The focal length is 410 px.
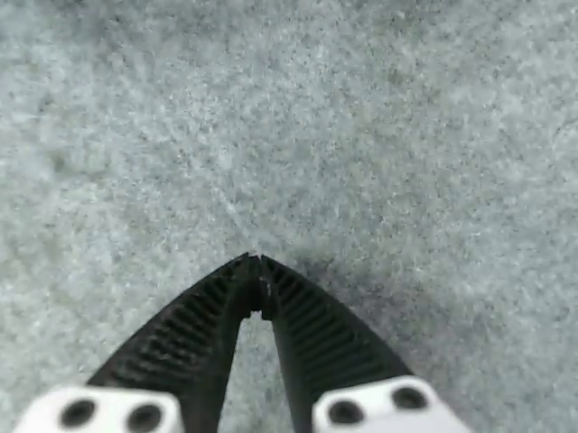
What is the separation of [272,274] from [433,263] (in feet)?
0.181

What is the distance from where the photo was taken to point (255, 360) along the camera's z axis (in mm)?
135

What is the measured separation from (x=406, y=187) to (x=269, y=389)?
3.16 inches

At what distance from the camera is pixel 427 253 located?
0.443 feet

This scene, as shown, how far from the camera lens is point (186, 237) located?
136 millimetres

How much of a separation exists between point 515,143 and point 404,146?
0.036m

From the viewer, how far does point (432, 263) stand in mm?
135

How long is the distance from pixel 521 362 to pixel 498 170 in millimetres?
63

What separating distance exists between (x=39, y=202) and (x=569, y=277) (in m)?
0.177

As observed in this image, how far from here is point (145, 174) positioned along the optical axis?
0.138m

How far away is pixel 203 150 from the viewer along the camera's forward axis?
0.452 feet

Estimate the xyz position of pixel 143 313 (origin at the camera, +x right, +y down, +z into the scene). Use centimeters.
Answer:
(-4.7, 3.4, 13.6)

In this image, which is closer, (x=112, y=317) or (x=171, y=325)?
(x=171, y=325)

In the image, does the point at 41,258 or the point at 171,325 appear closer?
the point at 171,325

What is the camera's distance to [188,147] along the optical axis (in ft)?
0.452

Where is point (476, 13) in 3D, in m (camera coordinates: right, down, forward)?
(0.064, -0.066, 0.138)

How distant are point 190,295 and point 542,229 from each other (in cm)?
11.4

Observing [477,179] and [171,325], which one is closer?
[171,325]

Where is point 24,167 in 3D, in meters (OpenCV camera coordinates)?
(-0.088, -0.015, 0.139)

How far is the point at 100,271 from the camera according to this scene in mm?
137

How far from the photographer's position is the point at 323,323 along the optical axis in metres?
0.097
